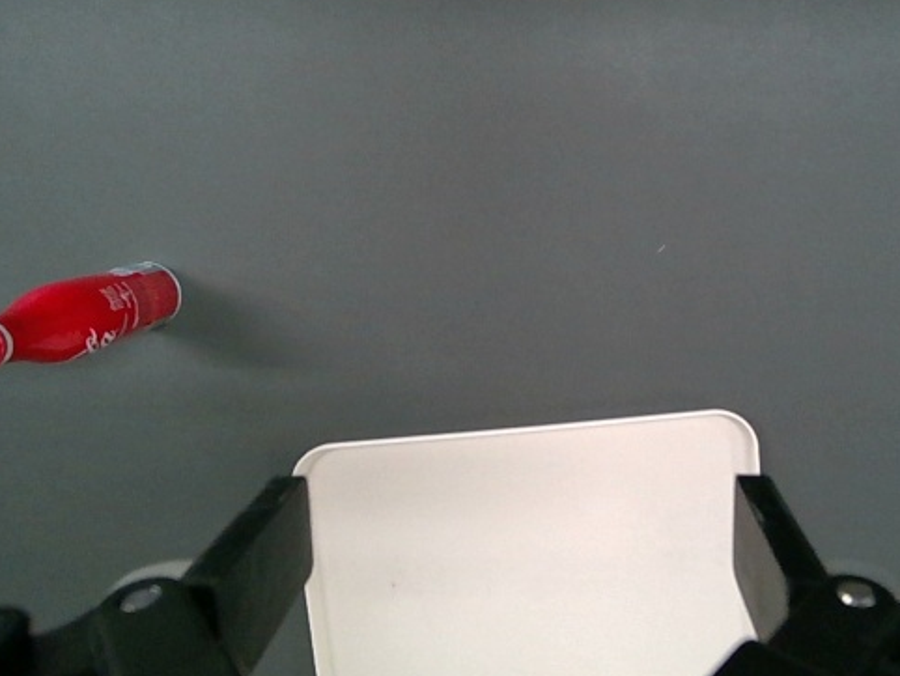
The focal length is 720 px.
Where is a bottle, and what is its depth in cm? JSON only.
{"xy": [62, 320], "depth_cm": 45.1}
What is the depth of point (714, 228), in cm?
58.0
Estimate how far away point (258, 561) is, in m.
0.119
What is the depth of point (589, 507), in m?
0.590
